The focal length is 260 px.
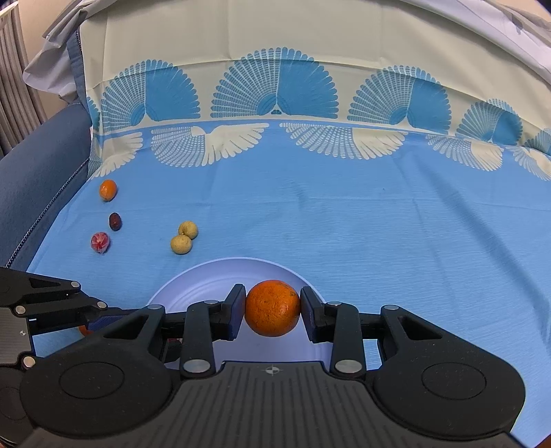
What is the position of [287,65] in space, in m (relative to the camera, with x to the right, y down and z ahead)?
(0.029, -0.351, 0.466)

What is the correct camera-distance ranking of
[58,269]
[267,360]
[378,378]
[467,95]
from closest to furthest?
1. [378,378]
2. [267,360]
3. [58,269]
4. [467,95]

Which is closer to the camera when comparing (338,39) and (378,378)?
(378,378)

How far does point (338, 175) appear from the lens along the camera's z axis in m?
0.416

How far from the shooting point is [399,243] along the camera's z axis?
312 millimetres

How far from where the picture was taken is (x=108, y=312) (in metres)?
0.149

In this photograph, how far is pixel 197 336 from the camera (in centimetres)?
7.3

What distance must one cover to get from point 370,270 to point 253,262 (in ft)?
0.452

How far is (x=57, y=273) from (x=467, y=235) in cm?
64.4

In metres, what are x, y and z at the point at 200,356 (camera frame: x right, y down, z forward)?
(-0.020, 0.033, 0.061)

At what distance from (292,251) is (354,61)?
0.439 meters

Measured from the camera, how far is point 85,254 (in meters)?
0.336

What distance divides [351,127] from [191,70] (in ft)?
1.233

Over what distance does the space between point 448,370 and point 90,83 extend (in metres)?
0.789

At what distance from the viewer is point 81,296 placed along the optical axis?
0.145 metres

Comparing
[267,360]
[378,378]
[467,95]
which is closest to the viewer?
[378,378]

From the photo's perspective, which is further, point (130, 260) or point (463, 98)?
point (463, 98)

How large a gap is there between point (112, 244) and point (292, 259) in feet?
0.914

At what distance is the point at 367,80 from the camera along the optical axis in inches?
18.59

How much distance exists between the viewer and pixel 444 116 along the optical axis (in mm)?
495

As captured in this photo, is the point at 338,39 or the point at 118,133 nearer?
the point at 338,39

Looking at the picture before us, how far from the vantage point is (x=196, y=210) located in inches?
15.21

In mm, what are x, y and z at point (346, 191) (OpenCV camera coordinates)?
(113, -61, 388)
